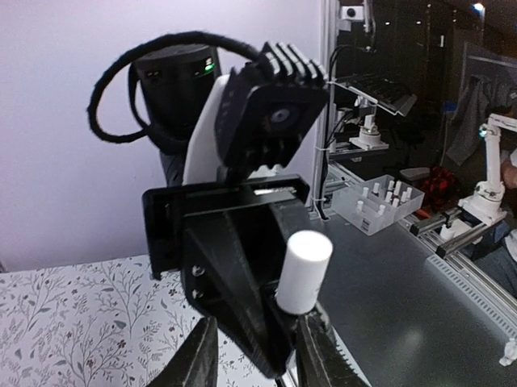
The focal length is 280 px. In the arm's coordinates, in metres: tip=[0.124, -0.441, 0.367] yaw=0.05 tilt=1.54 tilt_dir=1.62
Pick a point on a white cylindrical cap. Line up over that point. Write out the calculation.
White cylindrical cap: pixel (309, 249)
Where the gripper would land: (257, 347)
Gap right in the image ~ 0.019 m
Gap up in the image ~ 0.011 m
Image right, in the arm's axes = (cos(yaw), sin(yaw)) = (cos(0.05), sin(0.05)) = (0.999, 0.050)
Image up, in the arm's axes = (-sin(yaw), cos(yaw)) = (-0.050, 0.999)
Move = gap right * image right + gap up * image up = 0.019 * (0.999, 0.050) + 0.011 * (-0.050, 0.999) = (0.018, 0.012) m
Goal = tip + move = (0.124, -0.441) + (0.018, 0.012) = (0.142, -0.429) m
Length of the move = sqrt(0.018**2 + 0.012**2) = 0.022 m
Already lined up (within 0.02 m)? 0.022 >= 0.02, so no
